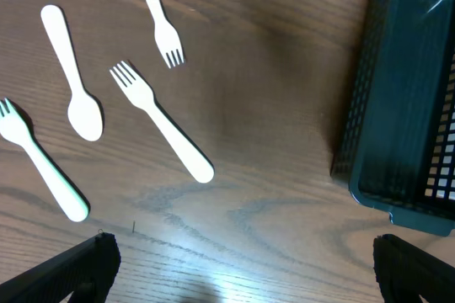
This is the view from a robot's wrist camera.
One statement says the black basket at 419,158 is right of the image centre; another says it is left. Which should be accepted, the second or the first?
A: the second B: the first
B
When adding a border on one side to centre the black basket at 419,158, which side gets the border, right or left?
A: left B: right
B
